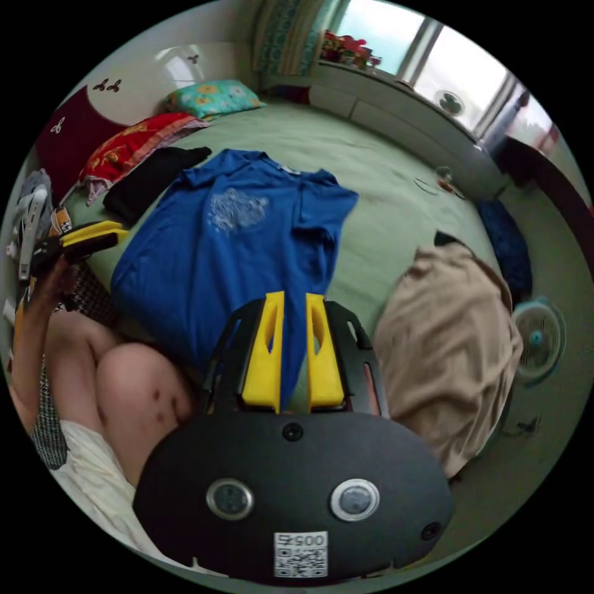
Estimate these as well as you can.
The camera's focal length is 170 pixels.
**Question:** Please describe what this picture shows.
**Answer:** A fisheye view shows a black gripper with yellow jaws above a bed with a pale green sheet, on which a blue T-shirt and other fabric items lie, while a person sits at the left and windows are visible in the background.

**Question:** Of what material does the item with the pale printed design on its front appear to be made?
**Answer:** Soft knitted fabric

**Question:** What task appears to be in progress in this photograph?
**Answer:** A person appears to be using hand-held grippers to handle or fold clothes on a bed.

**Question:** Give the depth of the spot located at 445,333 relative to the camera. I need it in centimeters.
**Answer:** 17.6 cm

